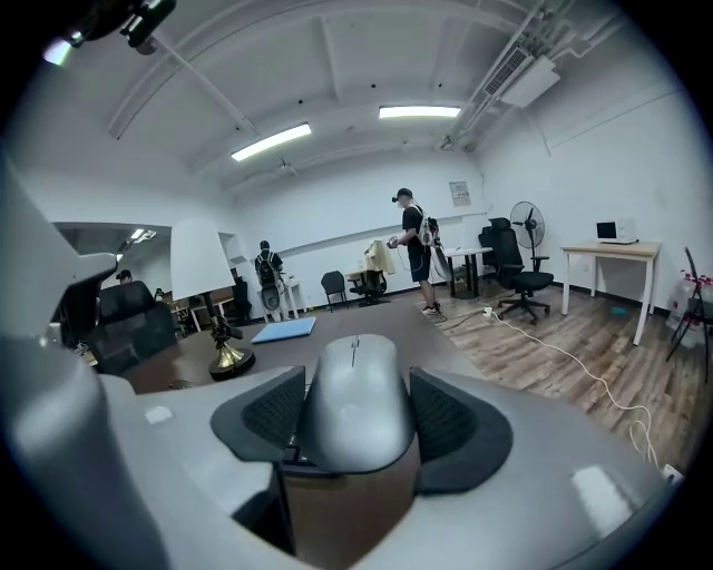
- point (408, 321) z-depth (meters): 0.50
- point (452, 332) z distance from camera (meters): 1.76
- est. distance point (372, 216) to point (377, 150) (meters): 1.49
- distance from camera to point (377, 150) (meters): 3.07
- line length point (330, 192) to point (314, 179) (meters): 0.47
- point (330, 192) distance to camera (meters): 3.41
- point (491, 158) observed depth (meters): 2.57
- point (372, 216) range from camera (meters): 3.52
